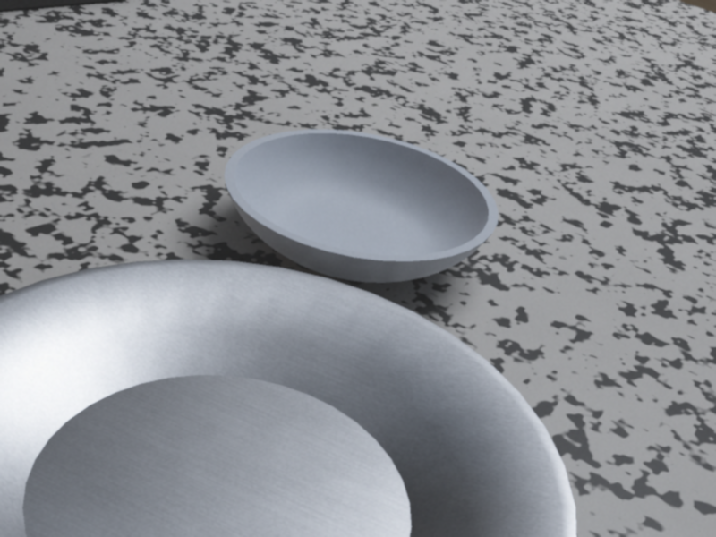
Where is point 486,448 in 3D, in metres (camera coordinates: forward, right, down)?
(0.230, 0.029, 0.041)

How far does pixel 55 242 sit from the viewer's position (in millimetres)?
299

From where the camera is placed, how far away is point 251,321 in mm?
261

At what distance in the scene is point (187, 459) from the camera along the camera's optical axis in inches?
8.85

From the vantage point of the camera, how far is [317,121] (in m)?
0.41

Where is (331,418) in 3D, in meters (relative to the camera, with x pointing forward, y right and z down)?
(0.245, -0.006, 0.036)

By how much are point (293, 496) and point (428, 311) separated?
94mm

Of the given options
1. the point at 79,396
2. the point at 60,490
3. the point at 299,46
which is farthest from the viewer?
the point at 299,46

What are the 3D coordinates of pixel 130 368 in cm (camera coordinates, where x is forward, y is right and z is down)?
(24.5, -5.5, 2.4)

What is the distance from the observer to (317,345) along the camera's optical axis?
0.26 m

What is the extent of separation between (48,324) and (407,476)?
3.63 inches

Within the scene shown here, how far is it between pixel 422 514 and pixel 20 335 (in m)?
0.10

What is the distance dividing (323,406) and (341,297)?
3.3cm

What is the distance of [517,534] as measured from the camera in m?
0.21

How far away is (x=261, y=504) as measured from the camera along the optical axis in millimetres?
217

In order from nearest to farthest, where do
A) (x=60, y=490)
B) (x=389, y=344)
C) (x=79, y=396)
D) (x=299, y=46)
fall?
(x=60, y=490) → (x=79, y=396) → (x=389, y=344) → (x=299, y=46)

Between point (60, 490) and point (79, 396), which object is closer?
point (60, 490)

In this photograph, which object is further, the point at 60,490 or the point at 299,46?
the point at 299,46

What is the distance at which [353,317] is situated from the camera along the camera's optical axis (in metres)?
0.26

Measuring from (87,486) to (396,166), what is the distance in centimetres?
17.3

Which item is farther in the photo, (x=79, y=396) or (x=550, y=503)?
(x=79, y=396)

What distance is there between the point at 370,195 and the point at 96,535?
17.4 centimetres

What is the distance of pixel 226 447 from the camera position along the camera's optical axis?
23.0 centimetres
